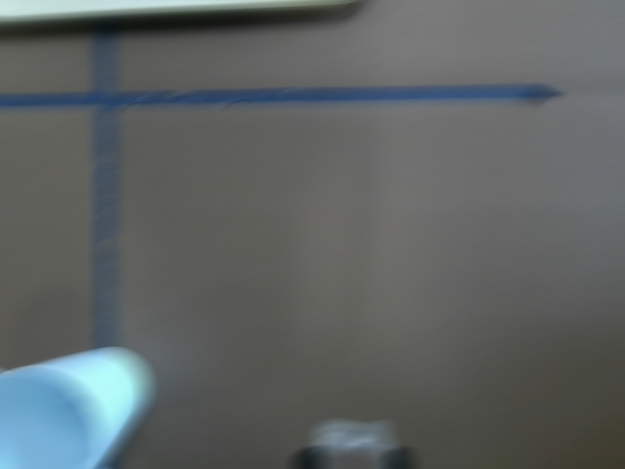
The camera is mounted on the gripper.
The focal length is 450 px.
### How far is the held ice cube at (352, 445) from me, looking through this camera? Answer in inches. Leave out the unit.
6.2

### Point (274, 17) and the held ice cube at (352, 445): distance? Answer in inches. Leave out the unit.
11.3

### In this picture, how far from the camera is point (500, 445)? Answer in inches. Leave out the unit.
12.5

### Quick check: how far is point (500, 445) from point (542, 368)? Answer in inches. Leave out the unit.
2.4

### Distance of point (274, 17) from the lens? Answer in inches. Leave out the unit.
12.8

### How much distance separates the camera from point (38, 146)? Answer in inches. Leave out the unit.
13.0

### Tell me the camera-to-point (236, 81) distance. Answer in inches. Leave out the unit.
12.8

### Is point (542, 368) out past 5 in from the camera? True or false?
true

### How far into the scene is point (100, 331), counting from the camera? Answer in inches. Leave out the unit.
13.0

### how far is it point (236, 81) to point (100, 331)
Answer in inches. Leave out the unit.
8.2

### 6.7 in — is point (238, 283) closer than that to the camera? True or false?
false

